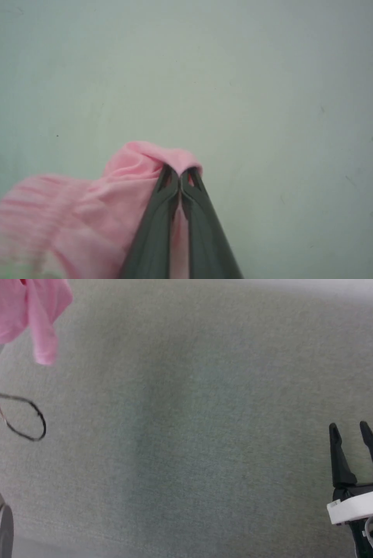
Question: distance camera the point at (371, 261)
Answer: 42.9 cm

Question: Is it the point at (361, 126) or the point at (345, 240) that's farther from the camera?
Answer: The point at (345, 240)

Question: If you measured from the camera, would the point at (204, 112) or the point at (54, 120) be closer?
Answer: The point at (204, 112)

